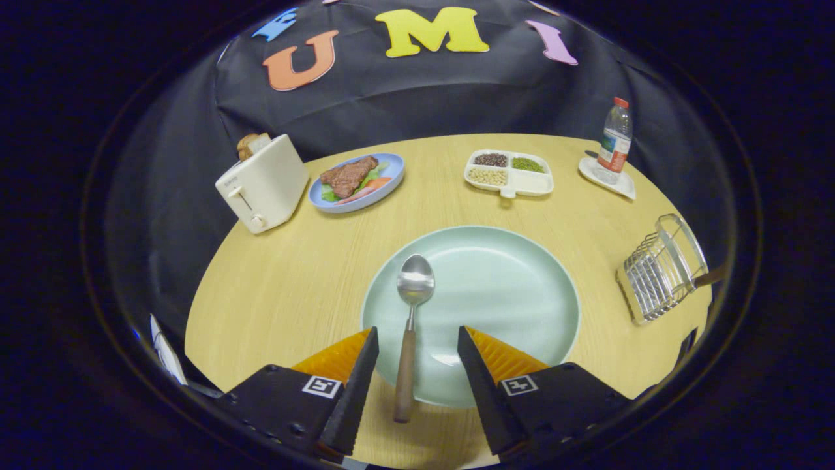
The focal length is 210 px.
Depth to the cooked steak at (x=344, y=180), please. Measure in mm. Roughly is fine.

About 366 mm.

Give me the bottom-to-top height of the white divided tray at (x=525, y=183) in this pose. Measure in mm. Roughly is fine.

About 19 mm.

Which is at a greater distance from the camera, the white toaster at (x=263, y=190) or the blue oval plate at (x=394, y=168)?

The blue oval plate.

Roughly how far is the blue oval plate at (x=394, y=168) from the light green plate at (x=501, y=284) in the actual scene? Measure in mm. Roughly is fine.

About 317 mm.

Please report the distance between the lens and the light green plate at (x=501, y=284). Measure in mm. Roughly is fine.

About 199 mm.

